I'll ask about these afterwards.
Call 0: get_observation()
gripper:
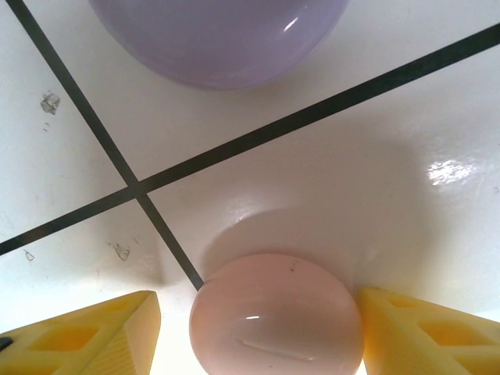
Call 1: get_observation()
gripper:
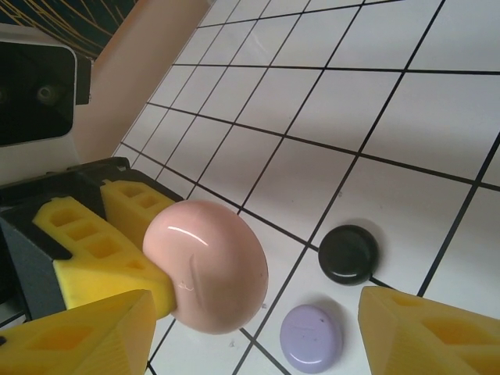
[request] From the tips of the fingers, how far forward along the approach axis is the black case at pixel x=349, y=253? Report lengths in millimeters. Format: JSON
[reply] {"result_mm": 127}
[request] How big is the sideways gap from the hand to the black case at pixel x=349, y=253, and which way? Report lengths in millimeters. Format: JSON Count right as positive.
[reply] {"right_mm": 76}
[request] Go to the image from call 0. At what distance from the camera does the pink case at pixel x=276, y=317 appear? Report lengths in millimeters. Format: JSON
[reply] {"result_mm": 76}
